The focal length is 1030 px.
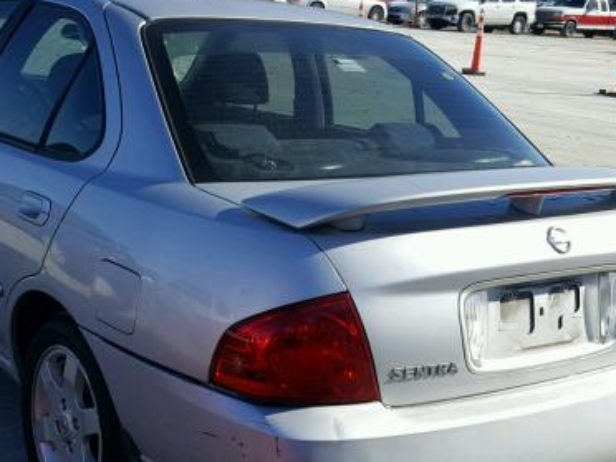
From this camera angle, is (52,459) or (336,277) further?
(52,459)

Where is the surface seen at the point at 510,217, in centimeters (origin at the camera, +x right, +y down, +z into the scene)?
(52, -3, 266)

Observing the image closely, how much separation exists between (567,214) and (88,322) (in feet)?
4.39

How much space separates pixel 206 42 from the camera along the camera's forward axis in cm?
329

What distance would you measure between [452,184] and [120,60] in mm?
1130

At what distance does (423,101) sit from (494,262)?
1.25 metres

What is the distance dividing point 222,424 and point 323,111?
4.50 ft

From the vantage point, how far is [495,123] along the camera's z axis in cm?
368

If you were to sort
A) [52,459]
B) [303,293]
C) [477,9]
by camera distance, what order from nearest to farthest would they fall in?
[303,293], [52,459], [477,9]

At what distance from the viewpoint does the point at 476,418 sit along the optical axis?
251 centimetres

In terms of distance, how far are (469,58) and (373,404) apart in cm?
2232

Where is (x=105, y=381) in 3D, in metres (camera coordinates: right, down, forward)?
(-0.56, 0.42, 2.81)

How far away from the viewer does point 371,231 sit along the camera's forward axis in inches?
97.0

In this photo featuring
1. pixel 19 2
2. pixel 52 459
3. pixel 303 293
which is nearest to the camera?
pixel 303 293

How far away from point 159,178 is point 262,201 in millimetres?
397

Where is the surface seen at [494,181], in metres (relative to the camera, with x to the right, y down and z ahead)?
(0.49, -0.13, 2.72)

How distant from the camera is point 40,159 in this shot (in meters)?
3.24

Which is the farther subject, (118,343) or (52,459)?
(52,459)

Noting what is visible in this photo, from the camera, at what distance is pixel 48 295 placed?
9.95ft

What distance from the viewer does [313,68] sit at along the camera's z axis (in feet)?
11.8

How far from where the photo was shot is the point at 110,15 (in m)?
3.30

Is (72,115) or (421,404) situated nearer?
(421,404)

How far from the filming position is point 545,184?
8.78ft
